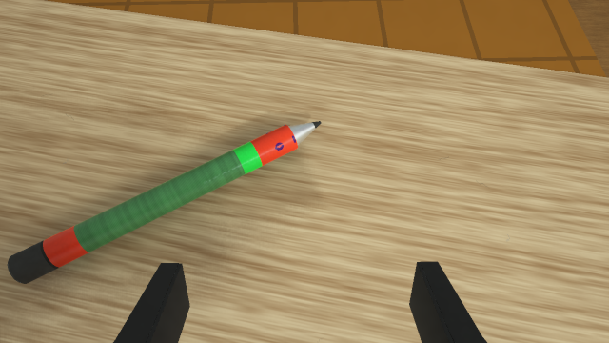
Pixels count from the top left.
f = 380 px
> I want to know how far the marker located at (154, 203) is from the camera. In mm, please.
153
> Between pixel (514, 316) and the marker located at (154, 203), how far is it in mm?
147
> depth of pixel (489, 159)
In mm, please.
176
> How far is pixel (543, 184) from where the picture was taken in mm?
170
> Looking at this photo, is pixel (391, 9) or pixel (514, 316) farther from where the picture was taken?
pixel (391, 9)
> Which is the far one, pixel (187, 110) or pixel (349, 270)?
pixel (187, 110)
